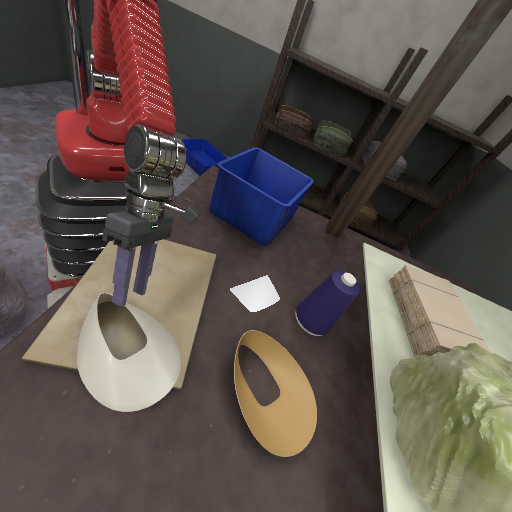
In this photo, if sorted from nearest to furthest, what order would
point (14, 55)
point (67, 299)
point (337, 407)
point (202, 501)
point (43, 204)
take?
point (202, 501)
point (67, 299)
point (337, 407)
point (43, 204)
point (14, 55)

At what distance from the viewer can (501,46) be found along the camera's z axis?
1940mm

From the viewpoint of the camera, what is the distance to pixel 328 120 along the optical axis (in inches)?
100.24

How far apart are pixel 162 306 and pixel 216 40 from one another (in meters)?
2.776

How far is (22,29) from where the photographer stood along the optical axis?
2402 mm

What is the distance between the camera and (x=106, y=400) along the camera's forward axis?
0.488 meters

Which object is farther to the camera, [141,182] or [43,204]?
[43,204]

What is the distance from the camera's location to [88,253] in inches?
43.22

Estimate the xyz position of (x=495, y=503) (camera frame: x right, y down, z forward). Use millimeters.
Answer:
(330, 341, 349)

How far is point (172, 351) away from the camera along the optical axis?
1.883 feet

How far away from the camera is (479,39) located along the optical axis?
2.275ft

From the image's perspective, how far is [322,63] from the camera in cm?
206.7

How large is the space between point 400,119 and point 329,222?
0.475 metres

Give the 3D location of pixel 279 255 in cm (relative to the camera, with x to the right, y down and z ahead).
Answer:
(9.0, -0.2, 96.6)

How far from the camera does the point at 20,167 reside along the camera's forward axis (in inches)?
71.74

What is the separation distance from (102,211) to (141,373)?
28.21 inches

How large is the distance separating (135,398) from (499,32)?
316.8cm

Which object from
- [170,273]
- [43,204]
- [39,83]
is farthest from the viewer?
[39,83]

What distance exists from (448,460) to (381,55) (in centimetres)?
278.5

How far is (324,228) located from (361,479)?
0.910m

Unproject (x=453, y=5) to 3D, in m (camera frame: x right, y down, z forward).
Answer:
(1.464, -1.857, 1.880)

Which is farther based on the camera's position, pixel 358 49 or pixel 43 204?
pixel 358 49

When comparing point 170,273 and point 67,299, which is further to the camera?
point 170,273
